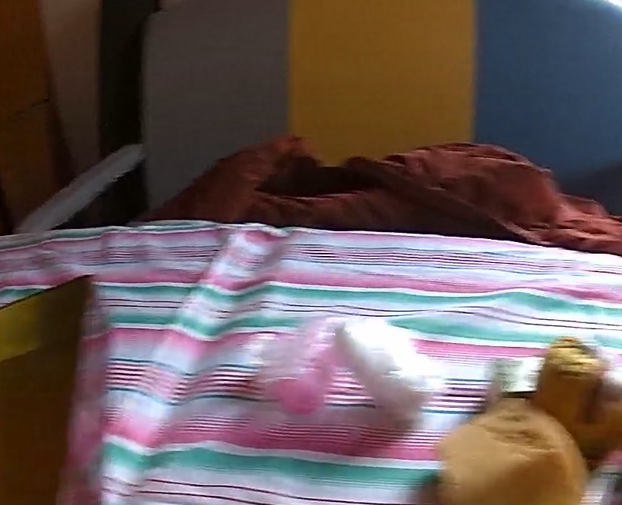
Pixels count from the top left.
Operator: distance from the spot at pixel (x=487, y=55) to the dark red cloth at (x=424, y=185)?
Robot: ~479 millimeters
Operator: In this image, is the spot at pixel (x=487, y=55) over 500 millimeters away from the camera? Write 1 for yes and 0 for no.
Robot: 1
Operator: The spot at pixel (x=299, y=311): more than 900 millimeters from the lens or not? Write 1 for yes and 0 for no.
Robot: 0
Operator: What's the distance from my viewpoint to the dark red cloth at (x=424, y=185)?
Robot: ~582 millimeters
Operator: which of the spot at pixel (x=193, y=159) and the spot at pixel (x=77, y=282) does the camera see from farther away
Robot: the spot at pixel (x=193, y=159)
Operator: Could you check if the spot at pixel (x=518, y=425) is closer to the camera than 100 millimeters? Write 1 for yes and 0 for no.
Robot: 0
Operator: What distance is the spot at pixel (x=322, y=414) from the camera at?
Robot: ~283 millimeters
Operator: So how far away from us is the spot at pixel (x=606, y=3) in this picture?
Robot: ~787 millimeters
